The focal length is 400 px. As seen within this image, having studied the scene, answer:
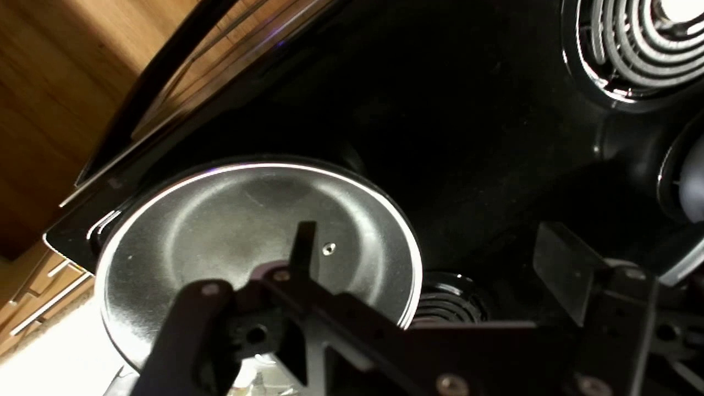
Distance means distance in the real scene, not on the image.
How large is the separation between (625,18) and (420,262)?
0.28 meters

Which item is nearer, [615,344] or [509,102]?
[615,344]

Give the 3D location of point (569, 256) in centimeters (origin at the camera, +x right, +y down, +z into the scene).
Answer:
(7.3, 1.9, 13.7)

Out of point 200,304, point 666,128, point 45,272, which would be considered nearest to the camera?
point 200,304

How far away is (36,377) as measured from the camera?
48.2cm

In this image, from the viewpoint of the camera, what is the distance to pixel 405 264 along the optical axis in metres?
0.36

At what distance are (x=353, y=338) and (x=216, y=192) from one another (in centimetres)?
28.2

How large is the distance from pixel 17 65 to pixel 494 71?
47.06 inches

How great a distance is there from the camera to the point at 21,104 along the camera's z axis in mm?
1057

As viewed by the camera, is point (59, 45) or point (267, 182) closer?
point (267, 182)

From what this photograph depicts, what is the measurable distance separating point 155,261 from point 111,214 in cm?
5.5

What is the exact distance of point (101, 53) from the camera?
1.03m

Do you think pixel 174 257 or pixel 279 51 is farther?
pixel 174 257

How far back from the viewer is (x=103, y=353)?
1.573ft

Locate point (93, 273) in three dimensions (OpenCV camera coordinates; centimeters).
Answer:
(-23.8, 6.7, 36.8)

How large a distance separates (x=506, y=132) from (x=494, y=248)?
141 millimetres

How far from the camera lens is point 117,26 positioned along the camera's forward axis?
3.326ft

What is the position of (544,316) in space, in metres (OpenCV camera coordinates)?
(0.254, 0.156, 0.537)

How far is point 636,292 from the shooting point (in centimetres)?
10.8

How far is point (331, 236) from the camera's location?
38.9 centimetres

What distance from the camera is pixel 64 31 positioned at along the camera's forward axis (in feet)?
3.28

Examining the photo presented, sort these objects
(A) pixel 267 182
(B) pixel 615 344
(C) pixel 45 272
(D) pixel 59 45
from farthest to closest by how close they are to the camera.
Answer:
(D) pixel 59 45 > (C) pixel 45 272 > (A) pixel 267 182 > (B) pixel 615 344

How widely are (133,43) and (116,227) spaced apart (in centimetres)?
93.8
